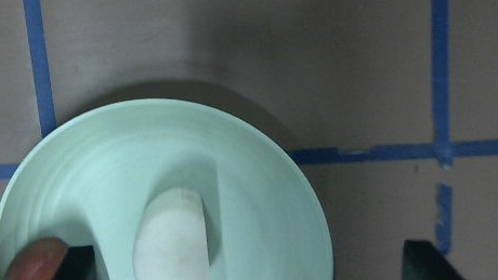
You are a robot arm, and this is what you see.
(1) Would it be wrong to say the gripper is to the right of the reddish-brown bun at (35,271) in the wrist camera image?
Solution: no
(2) Supposing the image were spun a quarter turn twice, would the white bun at (173,249) lie to the right or left of the reddish-brown bun at (35,271)?
Solution: left
